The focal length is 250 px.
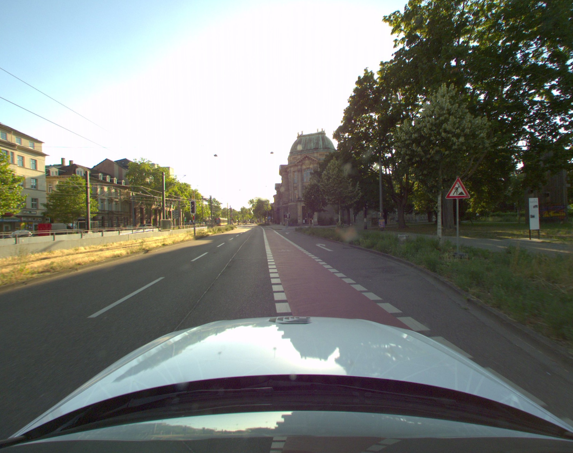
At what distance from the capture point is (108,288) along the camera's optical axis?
5830 millimetres

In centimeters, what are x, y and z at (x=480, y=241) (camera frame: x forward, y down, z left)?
(1310, 74, -1000)

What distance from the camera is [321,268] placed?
26.8ft

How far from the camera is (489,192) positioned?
23.9 meters

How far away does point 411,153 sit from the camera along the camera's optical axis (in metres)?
10.7

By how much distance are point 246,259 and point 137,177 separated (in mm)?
74928

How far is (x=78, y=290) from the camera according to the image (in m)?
5.67

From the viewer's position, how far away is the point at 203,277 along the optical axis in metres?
6.85

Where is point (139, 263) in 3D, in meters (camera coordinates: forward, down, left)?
(9.31, 1.34, 5.37)

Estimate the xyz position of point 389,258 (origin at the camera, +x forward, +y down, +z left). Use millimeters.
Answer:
(10252, 1278, -4135)

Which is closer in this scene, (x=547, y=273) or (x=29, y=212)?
(x=547, y=273)

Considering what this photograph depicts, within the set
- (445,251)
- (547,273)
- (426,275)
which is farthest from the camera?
(445,251)

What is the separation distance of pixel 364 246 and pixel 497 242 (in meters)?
6.08

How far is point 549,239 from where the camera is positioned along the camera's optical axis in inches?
468

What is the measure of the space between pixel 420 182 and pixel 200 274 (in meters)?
9.46

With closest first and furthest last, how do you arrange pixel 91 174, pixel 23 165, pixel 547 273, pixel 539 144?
pixel 547 273, pixel 539 144, pixel 23 165, pixel 91 174

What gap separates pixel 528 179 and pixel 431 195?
15.0 m

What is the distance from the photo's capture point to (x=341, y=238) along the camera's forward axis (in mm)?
18043

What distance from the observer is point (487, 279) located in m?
5.26

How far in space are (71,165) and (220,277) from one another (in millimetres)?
78131

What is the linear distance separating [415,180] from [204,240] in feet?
54.1

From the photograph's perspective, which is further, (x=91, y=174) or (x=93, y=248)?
(x=91, y=174)

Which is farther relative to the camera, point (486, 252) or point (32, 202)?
point (32, 202)
